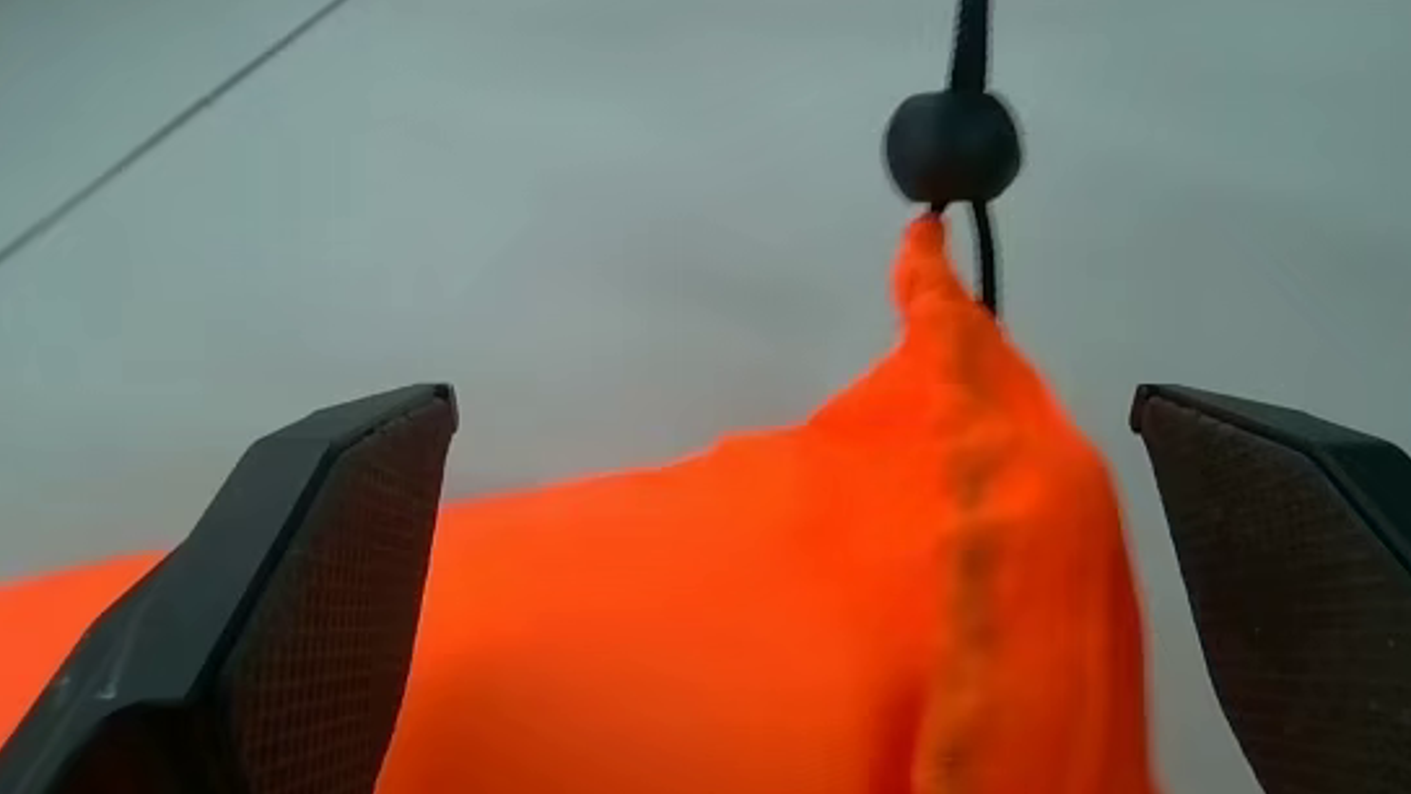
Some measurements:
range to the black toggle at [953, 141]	122 mm
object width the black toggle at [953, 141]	16 mm
